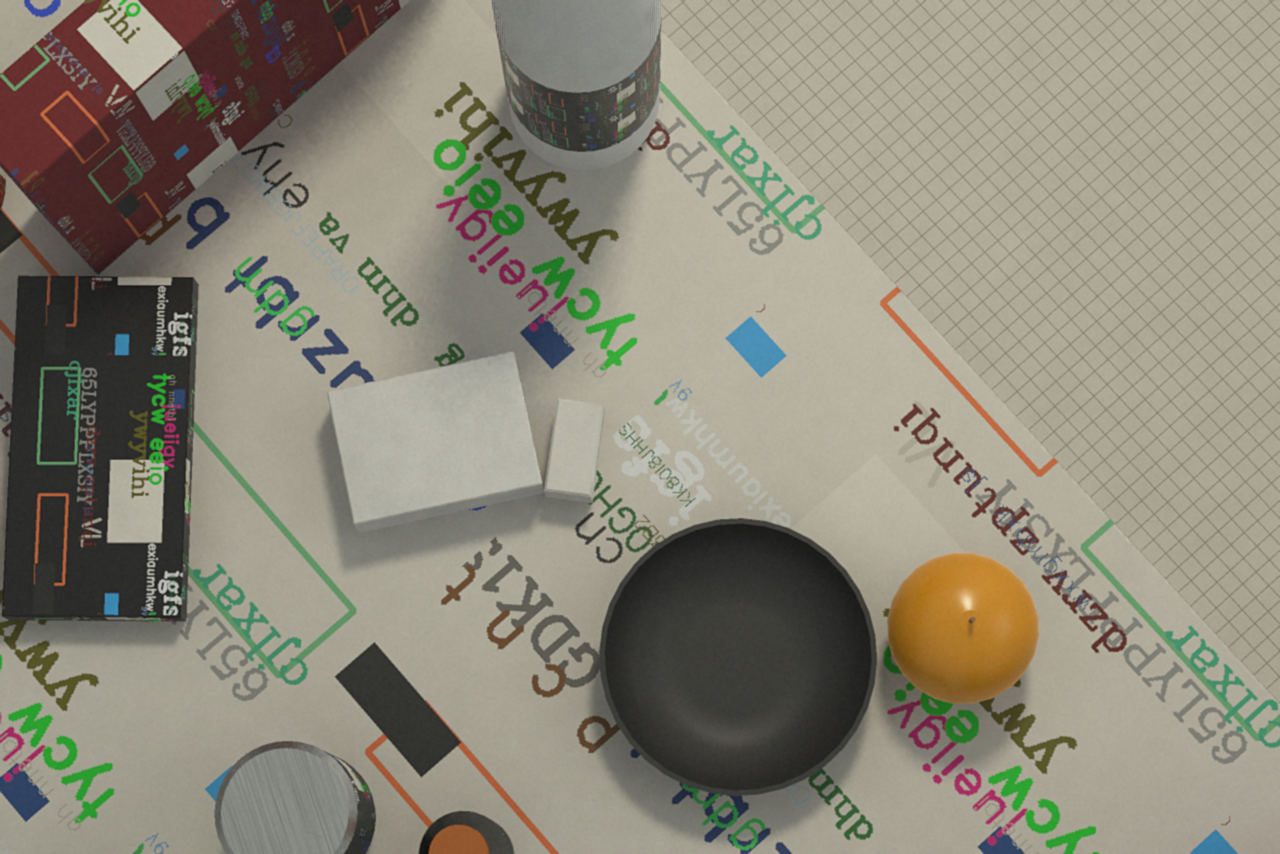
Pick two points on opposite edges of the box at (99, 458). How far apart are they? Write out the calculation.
True size ≈ 19.5 cm
Endpoints: (94, 620), (106, 276)
Size in the image = sqrt((106 - 94)^2 + (620 - 276)^2) = 344 px
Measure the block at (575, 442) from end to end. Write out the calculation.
True size ≈ 5.5 cm
Endpoints: (567, 499), (581, 402)
Size in the image = sqrt((581 - 567)^2 + (499 - 402)^2) = 98 px
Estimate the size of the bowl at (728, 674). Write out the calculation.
True size ≈ 15.2 cm
Endpoints: (676, 780), (799, 533)
Size in the image = sqrt((799 - 676)^2 + (780 - 533)^2) = 276 px
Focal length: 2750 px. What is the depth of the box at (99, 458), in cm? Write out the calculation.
Distance = focal length * true size / size in the image = 2750 * 19.5 / 344 = 155.9 cm
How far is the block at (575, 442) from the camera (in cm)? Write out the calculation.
Distance = focal length * true size / size in the image = 2750 * 5.5 / 98 = 154.3 cm
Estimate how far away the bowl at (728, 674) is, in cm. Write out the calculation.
Distance = focal length * true size / size in the image = 2750 * 15.2 / 276 = 151.4 cm
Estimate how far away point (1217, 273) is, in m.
2.359
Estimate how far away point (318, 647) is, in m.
1.545
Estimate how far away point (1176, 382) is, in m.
2.343
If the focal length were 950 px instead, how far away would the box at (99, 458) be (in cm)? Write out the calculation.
Distance = focal length * true size / size in the image = 950 * 19.5 / 344 = 53.9 cm
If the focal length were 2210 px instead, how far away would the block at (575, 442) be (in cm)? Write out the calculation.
Distance = focal length * true size / size in the image = 2210 * 5.5 / 98 = 124.0 cm
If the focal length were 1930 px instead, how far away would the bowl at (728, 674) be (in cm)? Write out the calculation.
Distance = focal length * true size / size in the image = 1930 * 15.2 / 276 = 106.3 cm
